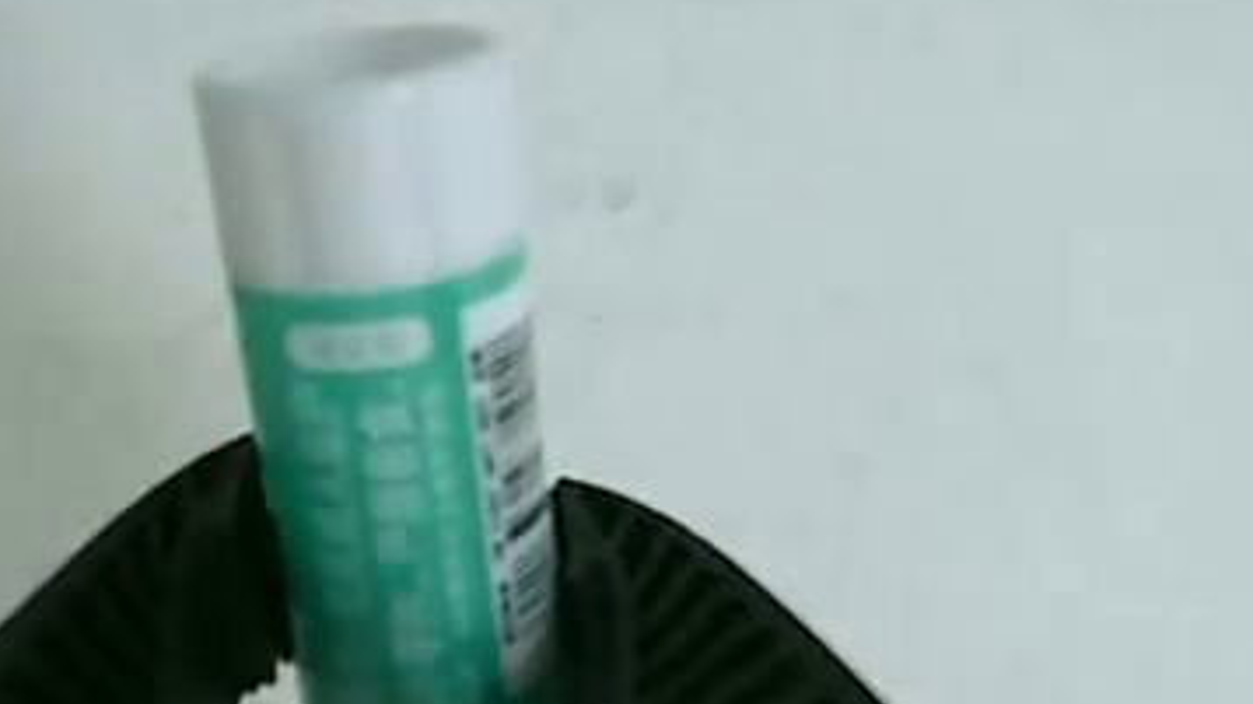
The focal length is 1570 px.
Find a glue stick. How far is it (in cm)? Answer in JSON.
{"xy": [362, 145], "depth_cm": 11.4}
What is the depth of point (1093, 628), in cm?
23.9
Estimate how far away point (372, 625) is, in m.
0.124
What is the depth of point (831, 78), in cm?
27.2
